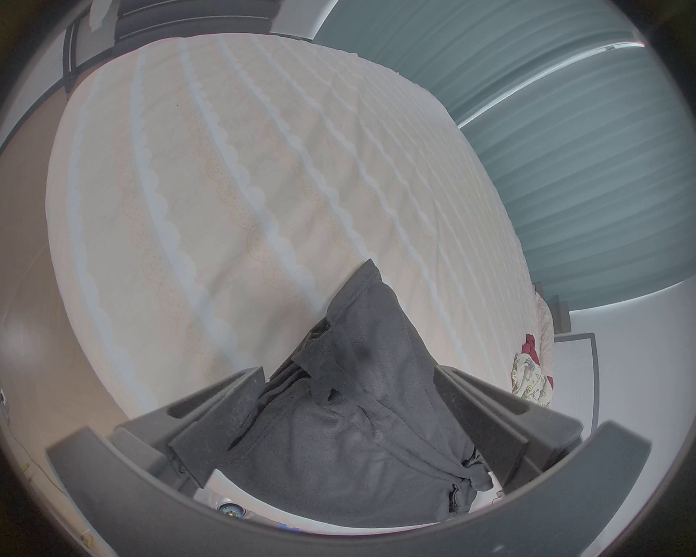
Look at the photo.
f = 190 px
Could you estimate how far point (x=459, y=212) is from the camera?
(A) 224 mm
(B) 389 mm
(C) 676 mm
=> (B)
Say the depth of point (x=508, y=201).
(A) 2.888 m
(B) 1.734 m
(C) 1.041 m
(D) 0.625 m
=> (C)
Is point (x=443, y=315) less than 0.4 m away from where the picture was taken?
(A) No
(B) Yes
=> (B)
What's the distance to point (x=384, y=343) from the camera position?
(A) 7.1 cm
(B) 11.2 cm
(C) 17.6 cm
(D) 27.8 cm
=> (C)
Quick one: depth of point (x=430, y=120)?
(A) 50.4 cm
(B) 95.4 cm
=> (A)
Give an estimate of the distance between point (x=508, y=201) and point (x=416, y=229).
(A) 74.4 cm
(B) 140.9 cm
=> (B)
